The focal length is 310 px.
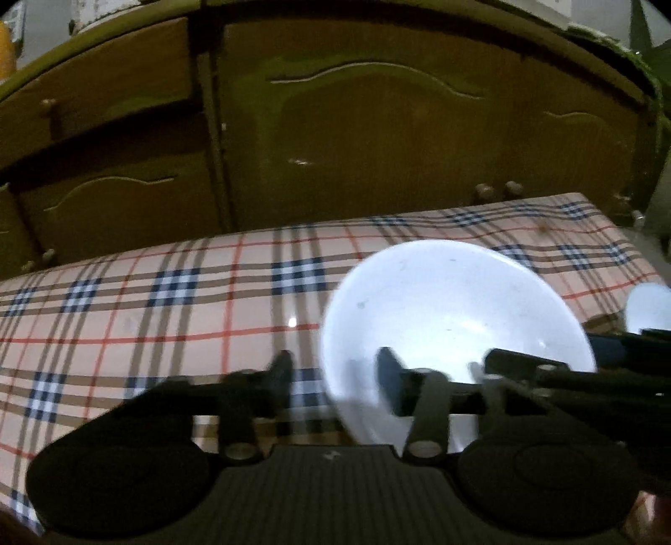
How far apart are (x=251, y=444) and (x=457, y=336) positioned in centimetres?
15.9

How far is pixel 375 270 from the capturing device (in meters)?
0.183

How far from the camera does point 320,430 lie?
0.519 feet

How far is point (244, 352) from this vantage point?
0.191m

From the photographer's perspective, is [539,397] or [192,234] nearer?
[539,397]

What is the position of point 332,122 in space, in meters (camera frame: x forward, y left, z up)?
(0.333, 0.001, 0.193)

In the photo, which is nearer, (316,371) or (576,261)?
(316,371)

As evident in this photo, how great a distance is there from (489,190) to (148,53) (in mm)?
474

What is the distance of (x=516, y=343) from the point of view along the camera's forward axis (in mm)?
171

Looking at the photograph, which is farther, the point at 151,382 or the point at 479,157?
the point at 479,157

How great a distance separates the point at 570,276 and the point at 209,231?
459mm

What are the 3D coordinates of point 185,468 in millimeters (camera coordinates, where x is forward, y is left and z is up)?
(50, 30, -36)

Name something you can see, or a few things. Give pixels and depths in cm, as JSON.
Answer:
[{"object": "plaid tablecloth", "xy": [167, 319], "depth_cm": 20.7}, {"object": "large white bowl", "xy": [456, 319], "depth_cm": 19.3}]

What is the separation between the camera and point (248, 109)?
312 millimetres

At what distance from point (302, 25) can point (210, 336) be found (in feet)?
1.054

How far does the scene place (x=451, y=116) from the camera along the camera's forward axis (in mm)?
335

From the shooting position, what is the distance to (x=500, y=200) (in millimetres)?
422

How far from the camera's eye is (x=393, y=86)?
1.009ft
